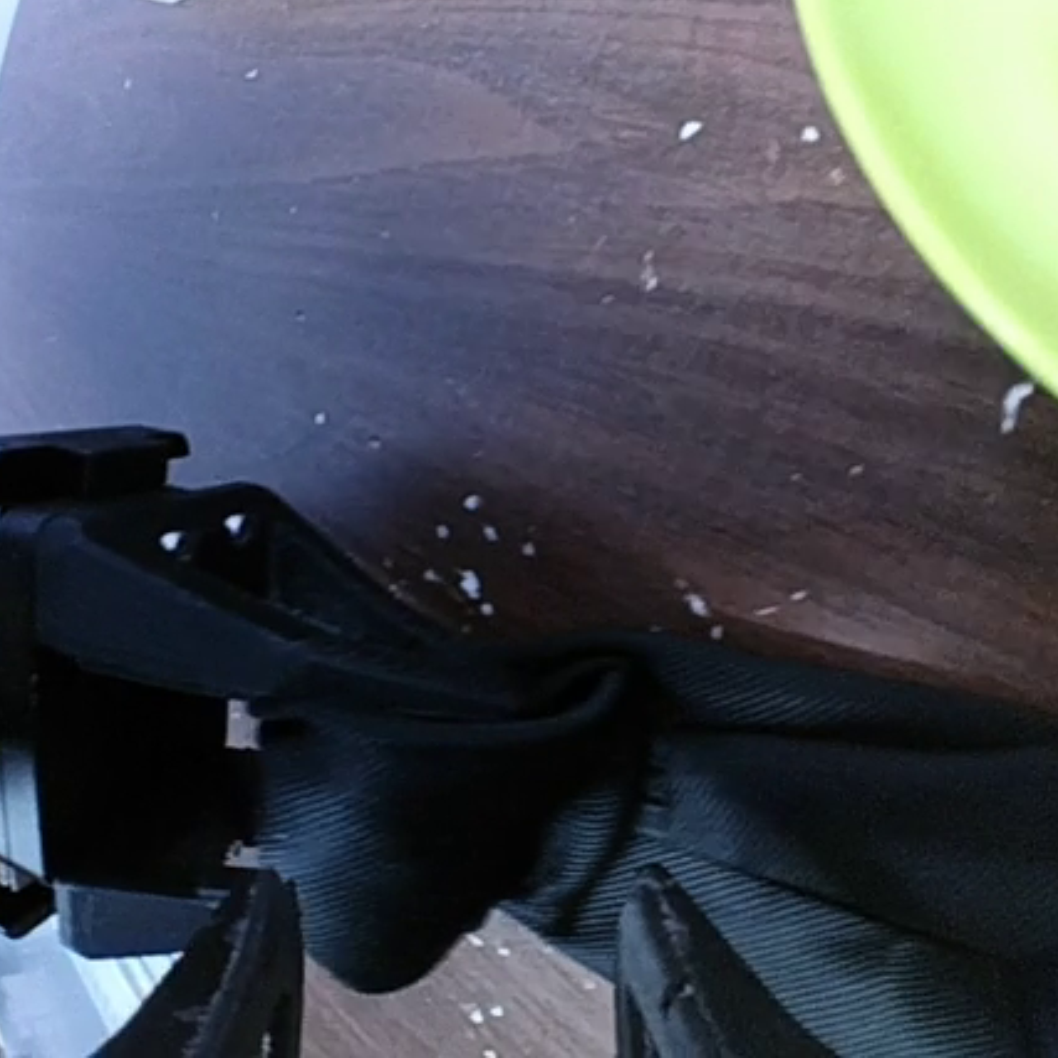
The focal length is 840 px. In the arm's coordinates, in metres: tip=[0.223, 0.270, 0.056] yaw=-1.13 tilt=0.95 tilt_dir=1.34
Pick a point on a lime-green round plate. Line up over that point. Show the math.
Lime-green round plate: at (1014, 23)
Where the gripper would land: (650, 826)
Gap right in the picture: about 0.067 m
Gap up in the picture: about 0.108 m
Picture right, in the arm's axes = (cos(yaw), sin(yaw)) = (cos(-1.13), sin(-1.13)) = (0.427, -0.904)
Picture up, in the arm's axes = (-sin(yaw), cos(yaw)) = (0.904, 0.427)
Move = gap right * picture right + gap up * picture up = 0.067 * (0.427, -0.904) + 0.108 * (0.904, 0.427) = (0.126, -0.014) m
New position = tip + move = (0.223, 0.270) + (0.126, -0.014) = (0.349, 0.256) m
Distance to move = sqrt(0.126^2 + (-0.014)^2) = 0.127 m
Lined up to begin with (within 0.02 m)? 0.127 >= 0.02, so no
